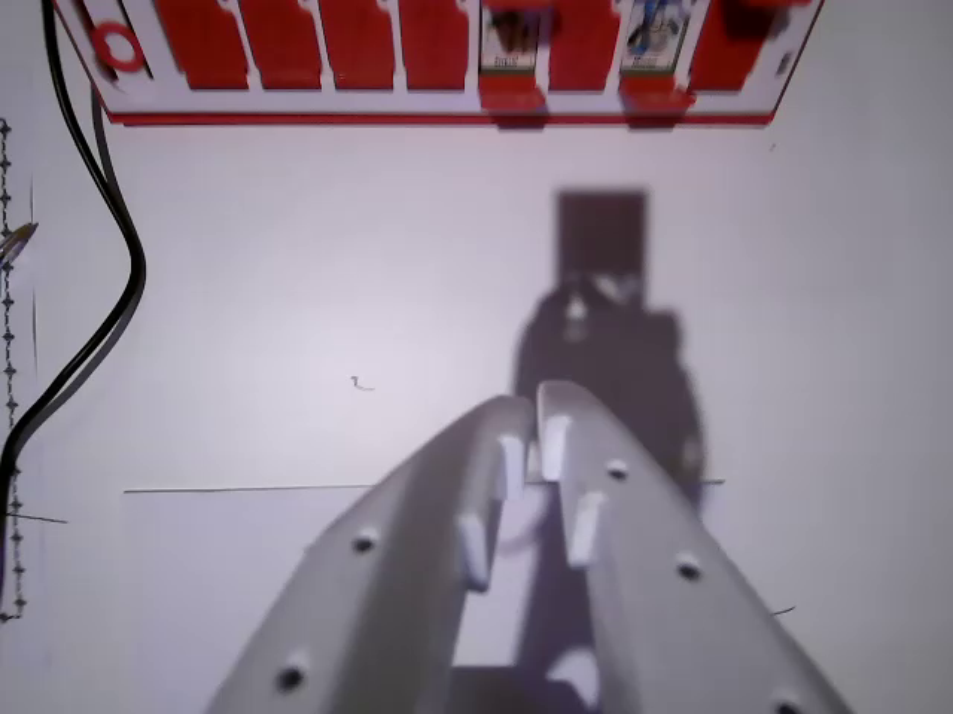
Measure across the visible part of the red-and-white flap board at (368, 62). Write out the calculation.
Physical span ≈ 30.7 cm
Endpoints: (84, 62), (795, 62)
Span in the image = 795 - 84 = 711 px
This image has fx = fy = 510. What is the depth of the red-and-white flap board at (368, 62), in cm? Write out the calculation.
Depth = focal length · physical span / span in the image = 510 · 30.7 / 711 = 22.0 cm
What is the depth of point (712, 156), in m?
0.26
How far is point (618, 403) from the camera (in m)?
0.26
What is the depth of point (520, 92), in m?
0.23
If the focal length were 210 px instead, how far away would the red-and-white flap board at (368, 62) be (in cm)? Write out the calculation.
Depth = focal length · physical span / span in the image = 210 · 30.7 / 711 = 9.1 cm
